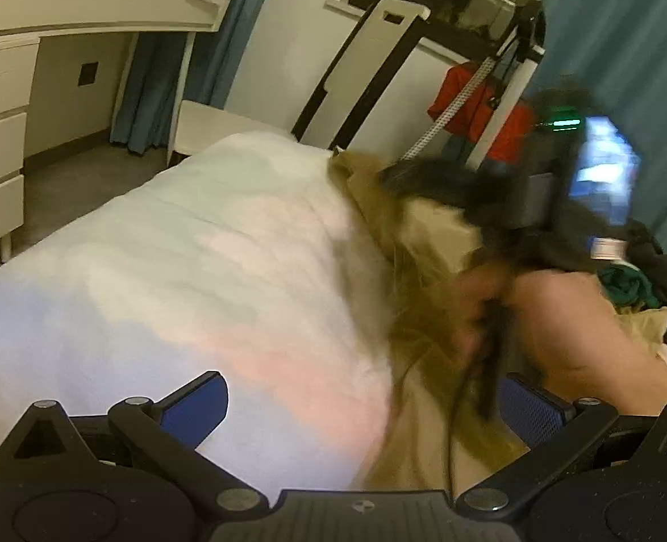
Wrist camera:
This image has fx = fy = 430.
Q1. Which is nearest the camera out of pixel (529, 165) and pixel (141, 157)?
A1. pixel (529, 165)

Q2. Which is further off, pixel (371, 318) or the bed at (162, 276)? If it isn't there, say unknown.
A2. pixel (371, 318)

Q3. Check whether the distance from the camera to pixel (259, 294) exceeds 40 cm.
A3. nope

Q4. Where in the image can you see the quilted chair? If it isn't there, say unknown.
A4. unknown

